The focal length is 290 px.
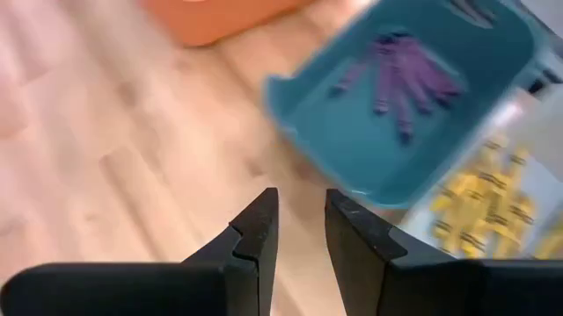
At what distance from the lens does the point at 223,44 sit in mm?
320

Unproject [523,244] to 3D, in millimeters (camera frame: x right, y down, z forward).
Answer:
(218, 79, 252)

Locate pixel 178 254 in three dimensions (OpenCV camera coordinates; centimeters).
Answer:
(-9.5, 9.1, 26.6)

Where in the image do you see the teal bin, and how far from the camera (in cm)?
(413,96), 29.0 cm

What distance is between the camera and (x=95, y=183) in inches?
11.23

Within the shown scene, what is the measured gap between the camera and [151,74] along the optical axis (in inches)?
12.36

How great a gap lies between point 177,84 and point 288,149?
14.1 cm

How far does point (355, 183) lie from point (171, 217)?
179 mm

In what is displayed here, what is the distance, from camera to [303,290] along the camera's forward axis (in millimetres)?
254

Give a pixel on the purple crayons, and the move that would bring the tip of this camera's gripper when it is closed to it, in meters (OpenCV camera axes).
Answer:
(405, 75), offset (0.120, -0.103, 0.186)

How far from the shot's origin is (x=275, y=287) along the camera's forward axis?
25.6cm

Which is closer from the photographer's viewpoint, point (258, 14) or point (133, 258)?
point (133, 258)

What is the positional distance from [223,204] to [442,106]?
23.9 centimetres

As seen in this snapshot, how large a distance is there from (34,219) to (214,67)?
236 mm

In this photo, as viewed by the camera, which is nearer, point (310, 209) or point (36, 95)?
point (310, 209)

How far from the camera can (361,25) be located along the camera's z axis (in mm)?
274

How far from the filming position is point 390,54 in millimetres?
301

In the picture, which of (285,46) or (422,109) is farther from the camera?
(285,46)

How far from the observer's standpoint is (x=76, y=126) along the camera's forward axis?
11.87 inches
